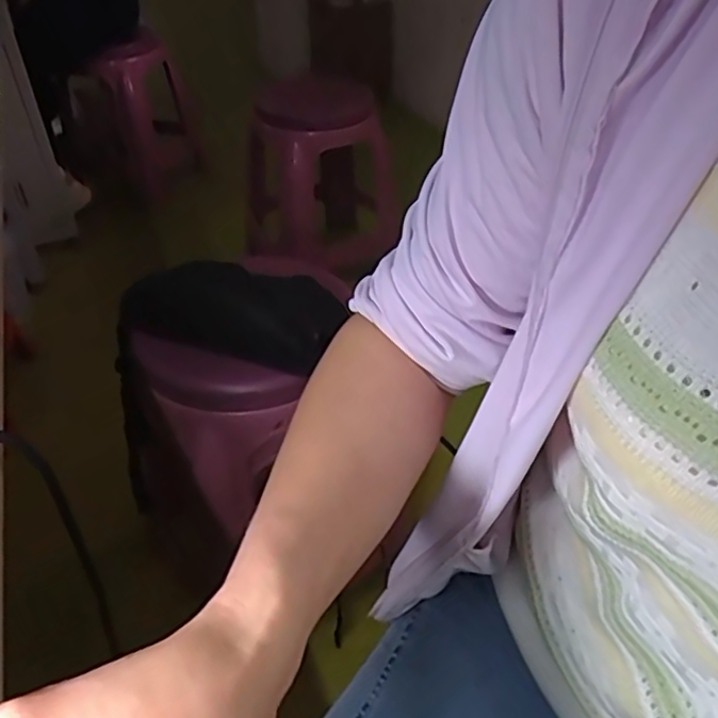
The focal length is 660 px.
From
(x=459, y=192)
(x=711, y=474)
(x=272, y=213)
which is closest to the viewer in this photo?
(x=711, y=474)

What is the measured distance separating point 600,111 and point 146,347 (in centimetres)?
61.3

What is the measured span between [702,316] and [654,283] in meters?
0.021

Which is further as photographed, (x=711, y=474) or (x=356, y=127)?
(x=356, y=127)

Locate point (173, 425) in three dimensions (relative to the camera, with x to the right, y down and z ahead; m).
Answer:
(-0.229, 0.082, 0.812)

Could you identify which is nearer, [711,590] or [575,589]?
[711,590]

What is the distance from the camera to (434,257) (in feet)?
1.005

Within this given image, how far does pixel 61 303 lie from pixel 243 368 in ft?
3.365

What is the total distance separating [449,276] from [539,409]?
75mm

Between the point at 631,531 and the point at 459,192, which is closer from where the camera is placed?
the point at 631,531

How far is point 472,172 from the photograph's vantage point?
0.277 metres

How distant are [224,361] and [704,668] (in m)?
0.575

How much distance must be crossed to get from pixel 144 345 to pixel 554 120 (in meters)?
0.588

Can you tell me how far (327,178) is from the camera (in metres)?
1.868

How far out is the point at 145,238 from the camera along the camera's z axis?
176.6cm

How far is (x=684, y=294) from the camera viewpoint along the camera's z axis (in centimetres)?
20.1

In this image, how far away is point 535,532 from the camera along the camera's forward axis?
391 mm

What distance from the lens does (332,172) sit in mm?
1840

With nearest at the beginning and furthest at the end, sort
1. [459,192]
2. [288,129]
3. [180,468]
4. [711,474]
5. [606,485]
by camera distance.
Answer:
[711,474]
[606,485]
[459,192]
[180,468]
[288,129]

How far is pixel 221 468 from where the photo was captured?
798 millimetres

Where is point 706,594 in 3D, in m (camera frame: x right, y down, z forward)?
(0.125, 0.085, 0.238)

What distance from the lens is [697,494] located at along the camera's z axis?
0.209 meters

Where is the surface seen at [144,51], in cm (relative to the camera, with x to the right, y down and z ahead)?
(-63.2, -90.5, 194.6)
